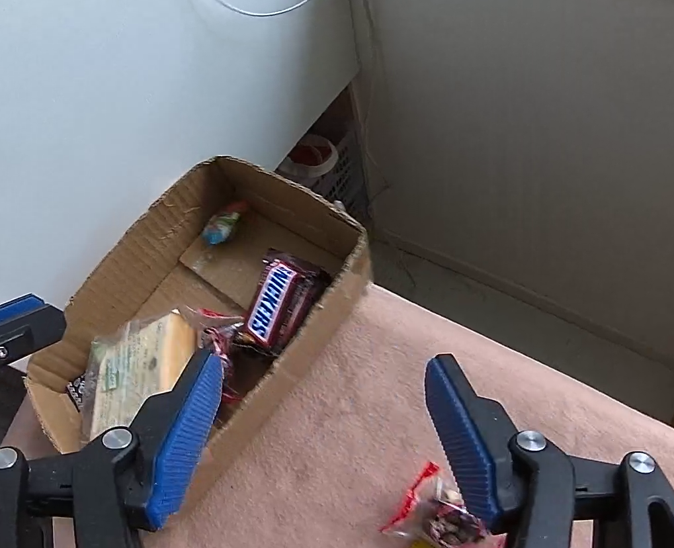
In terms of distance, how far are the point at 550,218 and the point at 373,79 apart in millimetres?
416

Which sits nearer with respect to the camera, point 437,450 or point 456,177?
point 437,450

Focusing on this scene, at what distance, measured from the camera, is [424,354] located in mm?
286

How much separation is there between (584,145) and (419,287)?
0.63 m

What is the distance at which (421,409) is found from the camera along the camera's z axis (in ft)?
0.88

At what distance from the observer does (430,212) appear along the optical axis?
899mm

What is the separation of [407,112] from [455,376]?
0.67 metres

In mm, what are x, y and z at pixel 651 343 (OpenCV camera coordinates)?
(783, 181, 785)

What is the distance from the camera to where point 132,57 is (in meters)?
0.30

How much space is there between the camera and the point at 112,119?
31.7 cm

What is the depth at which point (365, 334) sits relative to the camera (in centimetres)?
30.0

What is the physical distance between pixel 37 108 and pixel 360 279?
0.975 feet

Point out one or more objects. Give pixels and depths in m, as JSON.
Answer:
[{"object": "cardboard box", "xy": [133, 248], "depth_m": 0.312}, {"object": "round blue-green snack", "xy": [222, 226], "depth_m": 0.345}, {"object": "pink cushion", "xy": [318, 486], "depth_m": 0.252}]

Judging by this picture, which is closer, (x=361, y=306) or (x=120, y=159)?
(x=361, y=306)

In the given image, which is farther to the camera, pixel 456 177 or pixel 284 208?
pixel 456 177

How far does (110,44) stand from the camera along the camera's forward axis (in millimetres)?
277

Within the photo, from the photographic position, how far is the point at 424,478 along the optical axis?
230 mm

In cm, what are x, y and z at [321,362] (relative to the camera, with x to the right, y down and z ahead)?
(-1.1, 6.5, 29.8)
